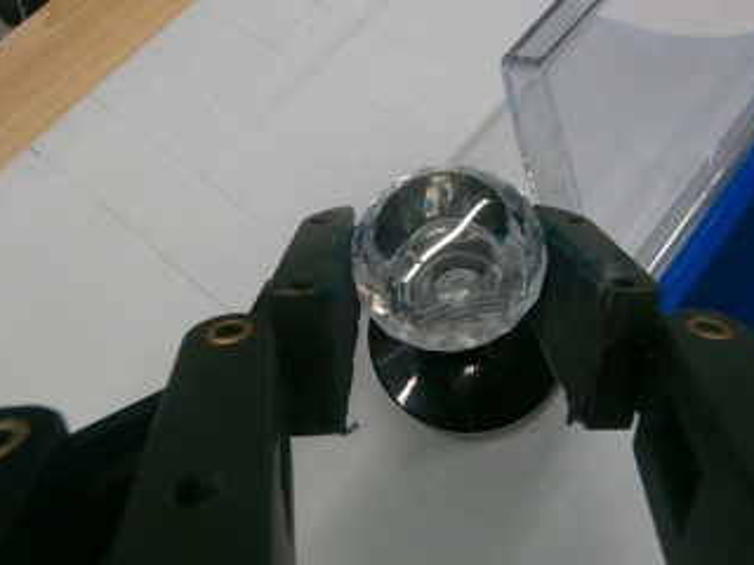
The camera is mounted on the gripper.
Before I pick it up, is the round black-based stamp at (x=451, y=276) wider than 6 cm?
No

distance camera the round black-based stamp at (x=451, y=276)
Roughly 3.7 in

